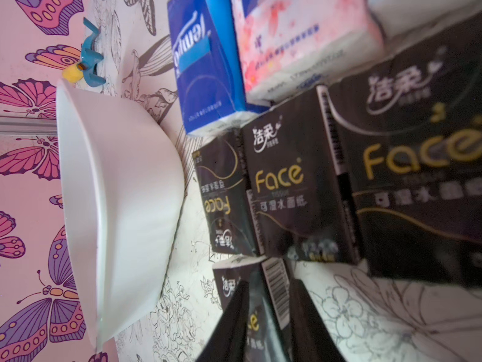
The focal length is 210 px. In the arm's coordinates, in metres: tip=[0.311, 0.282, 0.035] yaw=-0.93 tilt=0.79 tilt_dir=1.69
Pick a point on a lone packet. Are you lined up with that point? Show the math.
Lone packet: at (226, 282)
Where the gripper would land if lowered vertically: (273, 290)
Gap right in the picture ~ -0.030 m
Gap up in the picture ~ -0.006 m, after correcting for the viewing angle (in raw pixels, the point is above the landing spot)
Picture right, in the arm's axes = (cos(yaw), sin(yaw)) = (cos(-0.93), sin(-0.93)) = (0.598, -0.802)
Picture up, in the arm's axes = (-sin(yaw), cos(yaw)) = (0.802, 0.598)
Move = gap right * picture right + gap up * picture up = -0.030 * (0.598, -0.802) + (-0.006) * (0.802, 0.598) = (-0.023, 0.020) m
New position = tip + move = (0.311, 0.282) + (-0.023, 0.020) = (0.288, 0.302) m
Length of the move = sqrt((-0.023)**2 + 0.020**2) = 0.030 m
Lined up (within 0.02 m)? 0.030 >= 0.02, so no
